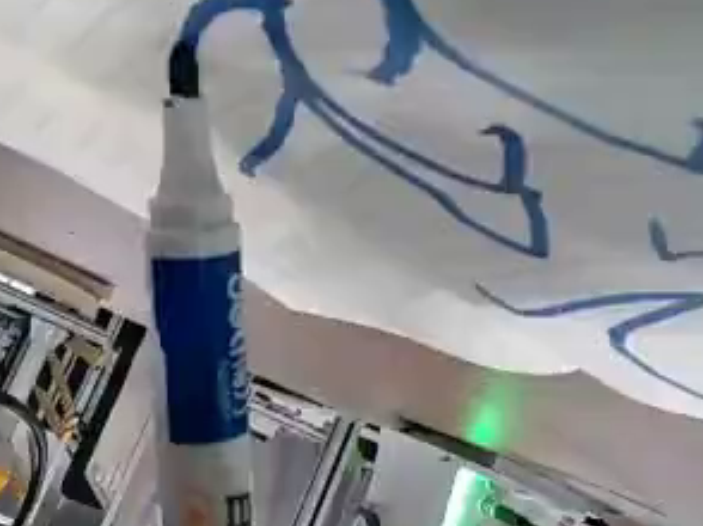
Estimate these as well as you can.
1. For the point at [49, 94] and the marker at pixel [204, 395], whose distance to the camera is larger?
point at [49, 94]
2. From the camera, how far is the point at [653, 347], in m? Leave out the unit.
0.179
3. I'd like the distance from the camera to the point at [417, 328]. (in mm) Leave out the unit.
258
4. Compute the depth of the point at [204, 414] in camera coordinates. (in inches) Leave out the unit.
4.9
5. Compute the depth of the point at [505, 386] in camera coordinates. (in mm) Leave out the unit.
391
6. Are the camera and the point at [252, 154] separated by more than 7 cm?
Yes.
